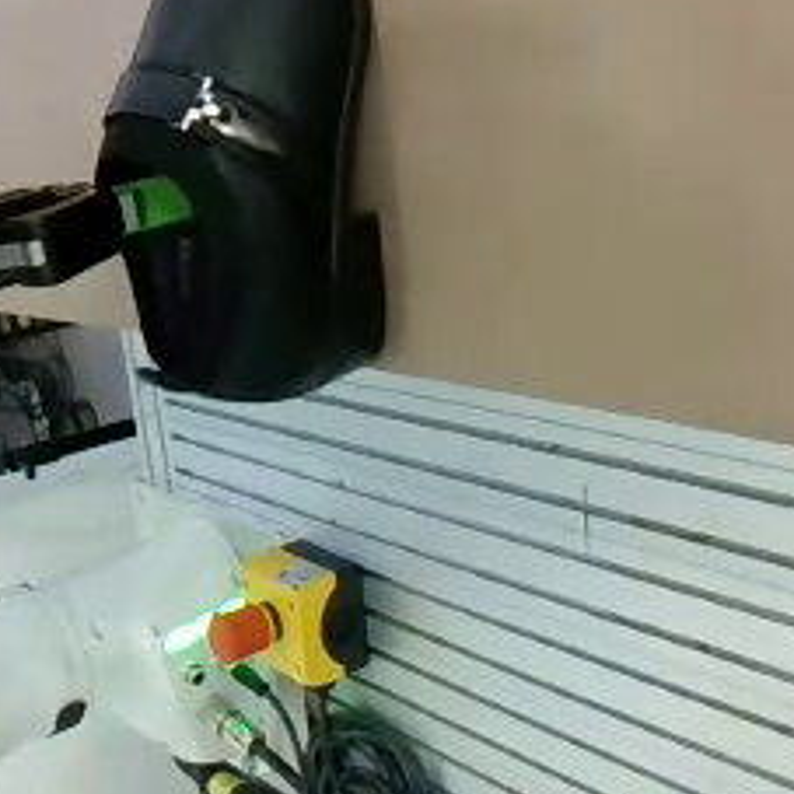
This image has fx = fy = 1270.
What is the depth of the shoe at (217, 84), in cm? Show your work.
Actual size ≈ 10.2 cm
Edges: (116, 90), (360, 77)
Apparent size = √((360 - 116)² + (90 - 77)²) = 244 px
Depth = focal length × actual size / apparent size = 1270 × 10.2 / 244 = 53.1 cm
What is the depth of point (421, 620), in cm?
83.1
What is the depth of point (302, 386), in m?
0.54
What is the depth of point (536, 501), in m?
0.70
